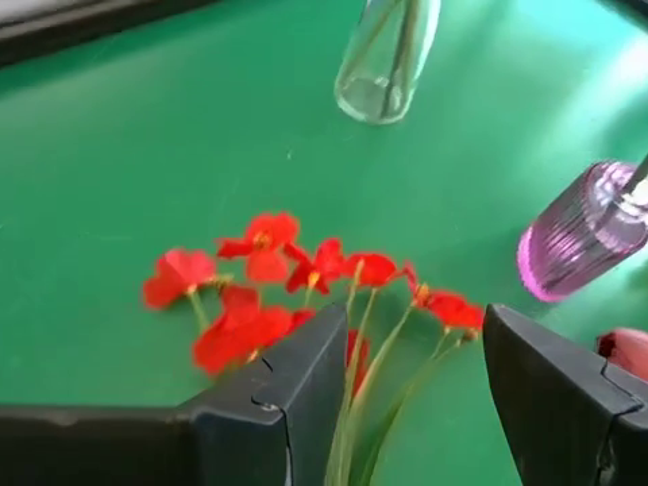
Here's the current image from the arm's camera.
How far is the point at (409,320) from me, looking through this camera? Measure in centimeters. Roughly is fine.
approximately 25cm
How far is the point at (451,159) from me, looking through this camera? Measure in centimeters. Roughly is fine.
approximately 33cm
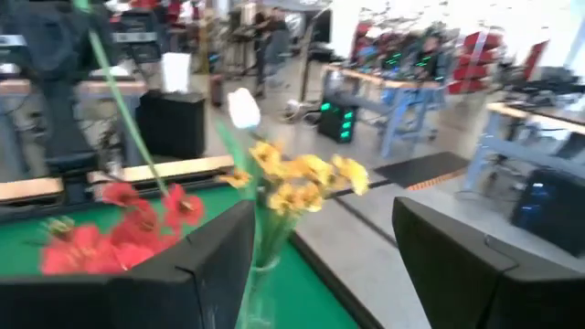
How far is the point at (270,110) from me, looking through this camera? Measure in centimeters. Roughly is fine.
approximately 434cm
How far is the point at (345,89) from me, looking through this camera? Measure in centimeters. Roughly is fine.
approximately 364cm
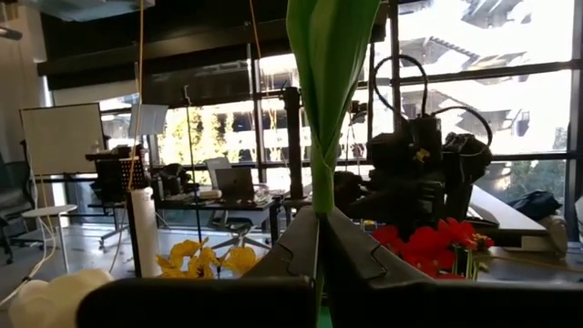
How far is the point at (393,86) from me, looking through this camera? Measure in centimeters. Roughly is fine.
approximately 310cm
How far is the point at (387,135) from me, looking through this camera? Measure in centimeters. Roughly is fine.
approximately 43cm
